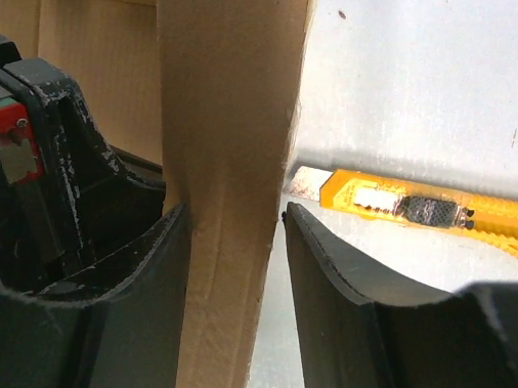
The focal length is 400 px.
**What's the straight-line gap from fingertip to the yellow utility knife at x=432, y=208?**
From the fingertips, the distance to the yellow utility knife at x=432, y=208 comes to 110 millimeters.

